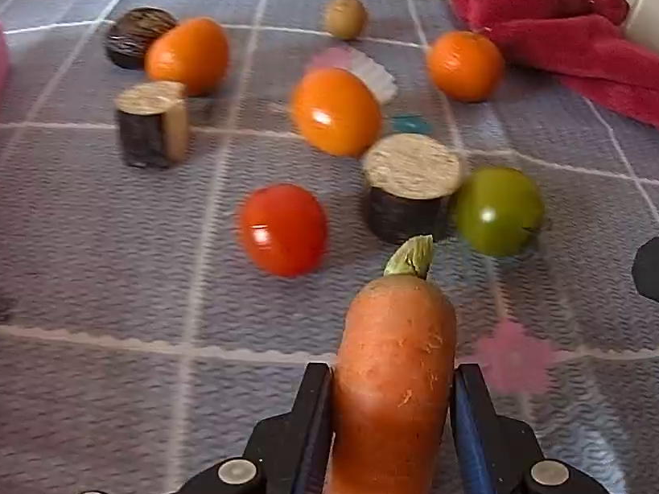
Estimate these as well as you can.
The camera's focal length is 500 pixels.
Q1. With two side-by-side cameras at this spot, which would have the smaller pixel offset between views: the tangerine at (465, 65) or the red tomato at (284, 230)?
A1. the tangerine

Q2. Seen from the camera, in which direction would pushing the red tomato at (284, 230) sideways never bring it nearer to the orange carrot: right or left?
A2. left

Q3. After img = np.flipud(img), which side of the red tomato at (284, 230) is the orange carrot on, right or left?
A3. right

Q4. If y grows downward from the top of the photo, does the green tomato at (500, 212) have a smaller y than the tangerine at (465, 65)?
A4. no

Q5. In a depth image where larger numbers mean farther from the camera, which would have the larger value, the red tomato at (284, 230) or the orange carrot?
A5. the red tomato

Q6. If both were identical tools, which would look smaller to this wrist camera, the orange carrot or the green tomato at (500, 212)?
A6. the green tomato

